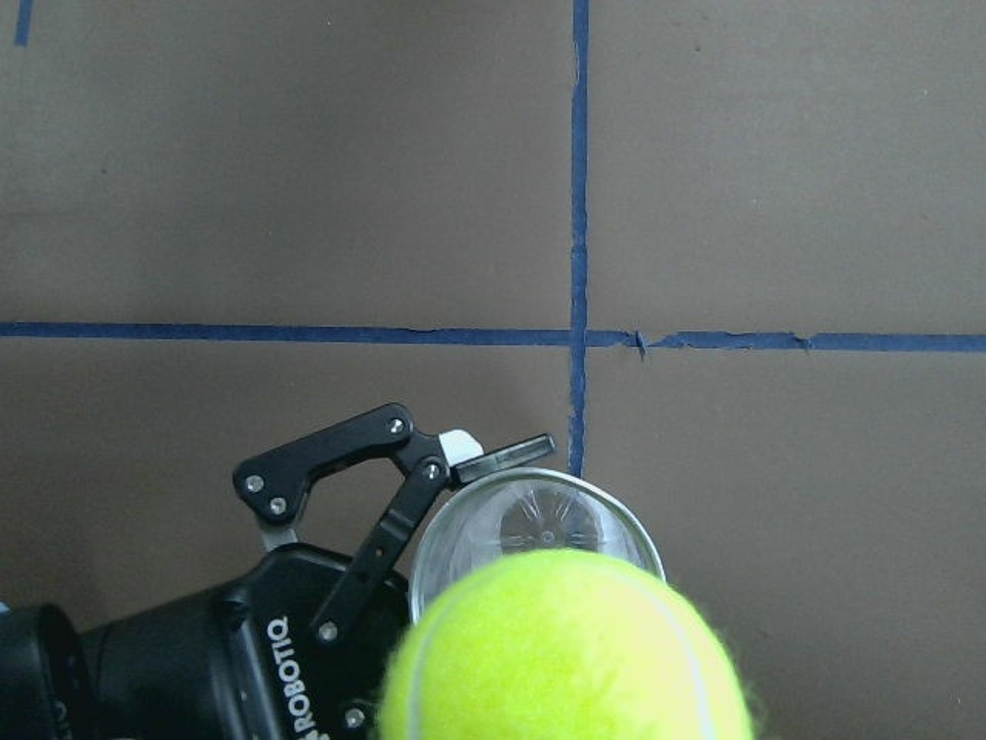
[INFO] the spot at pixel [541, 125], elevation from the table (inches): 0.0
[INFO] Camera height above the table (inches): 16.8
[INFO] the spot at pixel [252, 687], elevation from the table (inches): 8.7
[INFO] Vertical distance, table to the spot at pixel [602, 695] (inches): 11.0
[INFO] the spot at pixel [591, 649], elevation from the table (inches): 10.9
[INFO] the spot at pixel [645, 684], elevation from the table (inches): 10.9
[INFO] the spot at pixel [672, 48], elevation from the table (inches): 0.0
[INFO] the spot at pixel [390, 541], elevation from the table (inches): 8.0
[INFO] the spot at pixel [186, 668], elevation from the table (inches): 9.0
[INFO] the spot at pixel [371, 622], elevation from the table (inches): 8.0
